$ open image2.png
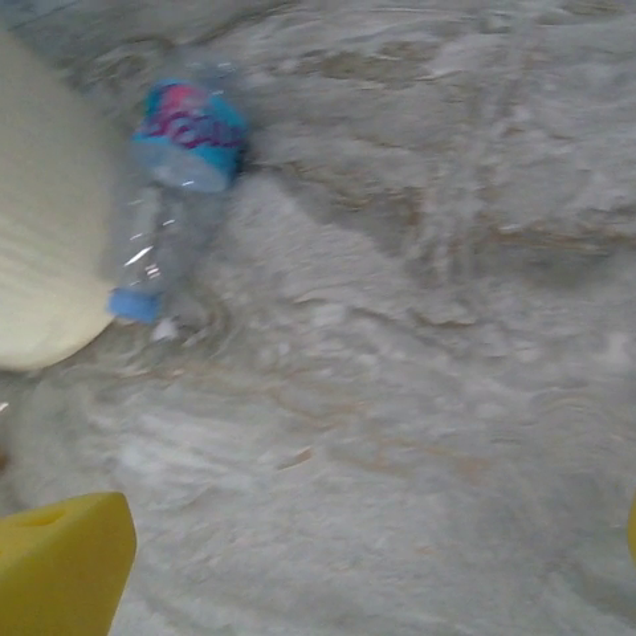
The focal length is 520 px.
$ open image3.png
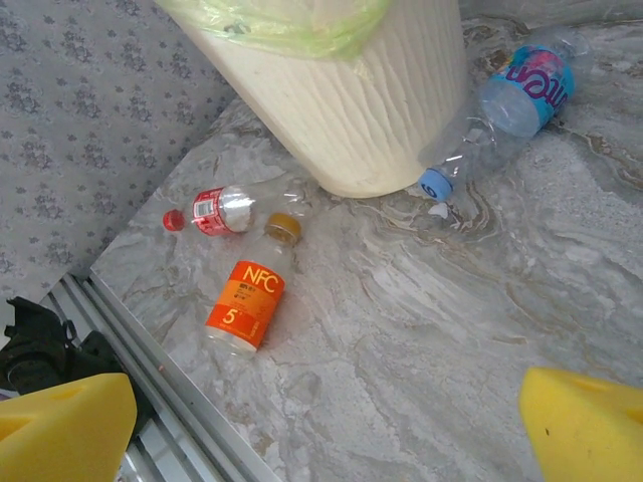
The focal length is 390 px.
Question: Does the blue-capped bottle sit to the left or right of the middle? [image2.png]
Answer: Left

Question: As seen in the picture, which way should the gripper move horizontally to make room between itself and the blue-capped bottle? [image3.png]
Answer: Left

